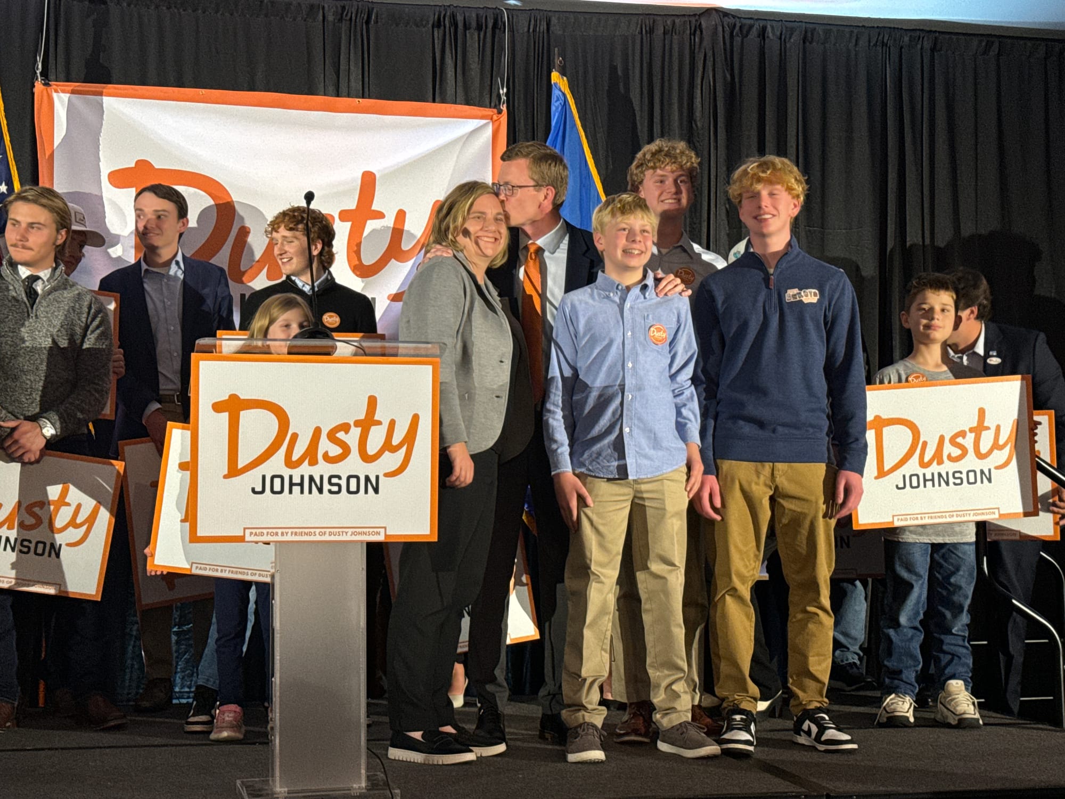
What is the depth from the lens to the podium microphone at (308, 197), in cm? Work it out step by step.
Opposite edges: (314, 193), (313, 338)
True size parallel to the image plane: about 35.0 cm
Apparent size = sqrt((314 - 313)^2 + (338 - 193)^2) = 145 px
Focal length: about 1120 px
Depth = focal length * true size / apparent size = 1120 * 35.0 / 145 = 270.3 cm
